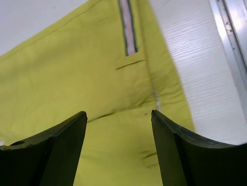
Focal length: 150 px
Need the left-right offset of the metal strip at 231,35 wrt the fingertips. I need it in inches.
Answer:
right 6.2 inches
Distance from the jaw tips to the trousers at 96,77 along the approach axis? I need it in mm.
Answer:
118 millimeters
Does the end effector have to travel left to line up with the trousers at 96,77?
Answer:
yes
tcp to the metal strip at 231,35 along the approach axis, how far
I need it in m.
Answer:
0.118 meters
